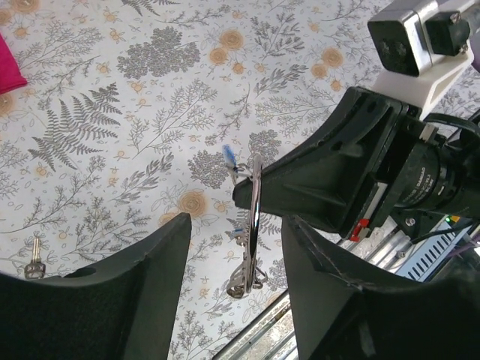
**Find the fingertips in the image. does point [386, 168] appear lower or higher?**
Higher

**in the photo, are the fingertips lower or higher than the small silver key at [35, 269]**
Higher

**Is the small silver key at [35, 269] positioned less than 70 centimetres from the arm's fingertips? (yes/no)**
Yes

